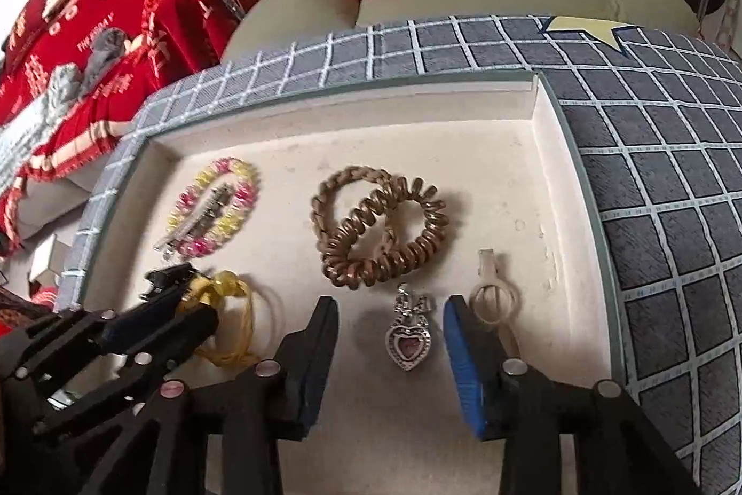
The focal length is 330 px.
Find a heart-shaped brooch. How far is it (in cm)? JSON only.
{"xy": [408, 337], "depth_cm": 12.7}
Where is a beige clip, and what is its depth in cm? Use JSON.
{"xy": [494, 301], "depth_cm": 13.2}
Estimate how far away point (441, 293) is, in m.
0.138
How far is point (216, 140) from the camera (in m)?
0.212
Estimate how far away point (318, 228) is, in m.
0.159
